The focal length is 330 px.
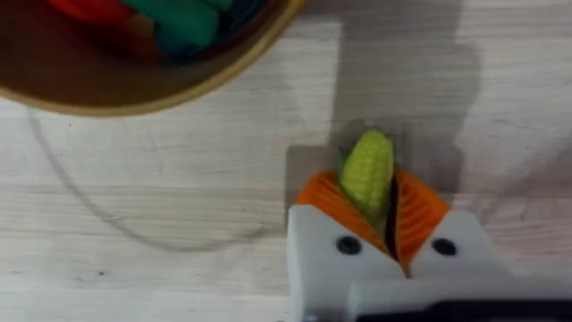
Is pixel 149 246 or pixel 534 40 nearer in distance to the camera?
pixel 534 40

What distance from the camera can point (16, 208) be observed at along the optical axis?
0.744ft

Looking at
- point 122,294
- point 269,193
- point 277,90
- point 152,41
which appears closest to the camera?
point 152,41

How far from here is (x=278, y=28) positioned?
81mm

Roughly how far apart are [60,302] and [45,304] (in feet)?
0.045

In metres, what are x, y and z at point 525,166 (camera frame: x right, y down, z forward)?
(0.146, 0.002, 0.195)

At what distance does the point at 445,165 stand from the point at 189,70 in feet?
0.517

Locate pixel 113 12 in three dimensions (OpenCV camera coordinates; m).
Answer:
(-0.069, -0.061, 0.131)

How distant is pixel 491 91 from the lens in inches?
7.04

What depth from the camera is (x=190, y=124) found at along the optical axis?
0.641 feet

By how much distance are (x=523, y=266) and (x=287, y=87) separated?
0.668ft

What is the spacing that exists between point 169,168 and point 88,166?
0.054 meters

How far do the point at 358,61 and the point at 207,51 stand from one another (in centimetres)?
8.0

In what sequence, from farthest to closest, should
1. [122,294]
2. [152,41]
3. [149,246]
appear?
[122,294] > [149,246] > [152,41]

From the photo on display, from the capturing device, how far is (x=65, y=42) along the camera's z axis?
126 mm

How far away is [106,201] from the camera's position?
0.220 metres

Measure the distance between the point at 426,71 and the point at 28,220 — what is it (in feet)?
0.915

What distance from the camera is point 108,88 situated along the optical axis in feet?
0.348

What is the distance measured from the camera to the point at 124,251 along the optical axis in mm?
237

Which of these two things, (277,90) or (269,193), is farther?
(269,193)

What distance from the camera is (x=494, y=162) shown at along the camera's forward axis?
195 millimetres

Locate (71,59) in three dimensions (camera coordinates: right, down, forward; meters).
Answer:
(-0.077, -0.038, 0.118)

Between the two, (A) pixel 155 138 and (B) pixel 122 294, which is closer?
(A) pixel 155 138
